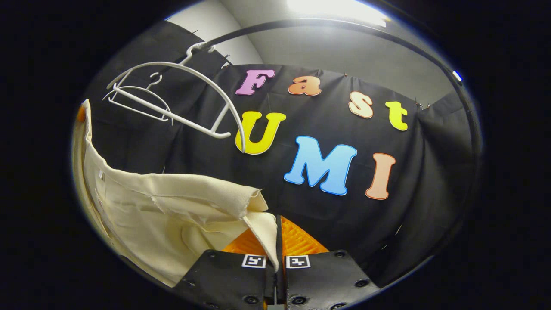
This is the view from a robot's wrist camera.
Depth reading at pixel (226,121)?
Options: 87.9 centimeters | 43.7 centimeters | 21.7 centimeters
87.9 centimeters
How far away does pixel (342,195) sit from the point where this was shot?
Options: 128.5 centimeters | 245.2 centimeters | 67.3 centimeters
67.3 centimeters
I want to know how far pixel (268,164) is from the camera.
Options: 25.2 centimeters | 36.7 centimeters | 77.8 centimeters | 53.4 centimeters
77.8 centimeters
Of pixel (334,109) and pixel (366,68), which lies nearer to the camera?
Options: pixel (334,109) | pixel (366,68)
pixel (334,109)
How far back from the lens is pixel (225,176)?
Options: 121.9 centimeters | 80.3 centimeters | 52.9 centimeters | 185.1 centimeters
80.3 centimeters
